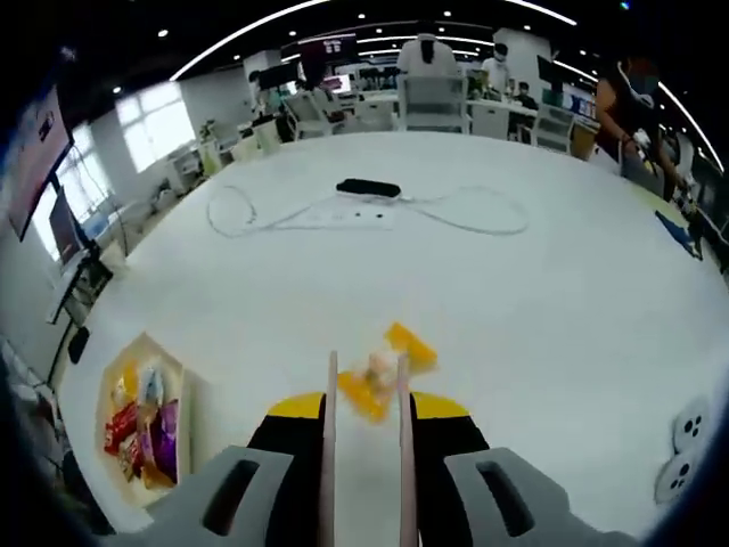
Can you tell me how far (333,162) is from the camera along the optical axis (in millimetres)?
535

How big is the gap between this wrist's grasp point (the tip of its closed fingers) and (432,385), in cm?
6.2

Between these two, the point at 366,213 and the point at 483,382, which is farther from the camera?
the point at 366,213

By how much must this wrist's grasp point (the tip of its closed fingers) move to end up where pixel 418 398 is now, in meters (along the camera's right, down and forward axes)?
(0.011, -0.004, -0.031)

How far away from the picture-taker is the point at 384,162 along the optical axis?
49.2 centimetres

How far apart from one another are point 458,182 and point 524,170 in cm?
22.4

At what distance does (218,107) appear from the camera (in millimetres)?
3475

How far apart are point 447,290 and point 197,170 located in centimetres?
450.4

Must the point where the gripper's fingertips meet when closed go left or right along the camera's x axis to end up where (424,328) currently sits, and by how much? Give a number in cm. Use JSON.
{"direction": "right", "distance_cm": 3.8}

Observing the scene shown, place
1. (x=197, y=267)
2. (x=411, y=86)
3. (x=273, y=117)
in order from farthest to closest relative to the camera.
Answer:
(x=411, y=86)
(x=273, y=117)
(x=197, y=267)

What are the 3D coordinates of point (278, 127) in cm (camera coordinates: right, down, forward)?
(-138.9, -239.8, 296.7)

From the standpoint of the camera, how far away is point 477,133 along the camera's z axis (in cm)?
188.5

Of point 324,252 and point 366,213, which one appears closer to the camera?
point 324,252

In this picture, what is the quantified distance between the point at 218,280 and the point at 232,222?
0.539ft

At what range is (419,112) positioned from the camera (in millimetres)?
1261

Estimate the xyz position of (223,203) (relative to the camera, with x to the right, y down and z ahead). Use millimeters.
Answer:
(-344, -188, 477)

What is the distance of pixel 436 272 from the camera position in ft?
0.816

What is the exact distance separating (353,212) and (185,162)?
14.851 ft

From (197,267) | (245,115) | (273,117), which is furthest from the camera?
(245,115)

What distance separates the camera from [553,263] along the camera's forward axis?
0.236m

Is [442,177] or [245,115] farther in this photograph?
[245,115]

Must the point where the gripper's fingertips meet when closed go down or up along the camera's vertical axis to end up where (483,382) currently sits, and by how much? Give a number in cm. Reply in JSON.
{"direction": "down", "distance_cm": 2.4}

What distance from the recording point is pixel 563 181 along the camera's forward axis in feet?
1.309

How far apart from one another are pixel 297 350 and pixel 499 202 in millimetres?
363

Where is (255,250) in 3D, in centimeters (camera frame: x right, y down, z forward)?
(-16.3, -4.7, 31.9)

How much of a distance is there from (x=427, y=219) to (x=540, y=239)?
16.6 centimetres

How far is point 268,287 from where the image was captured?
0.863ft
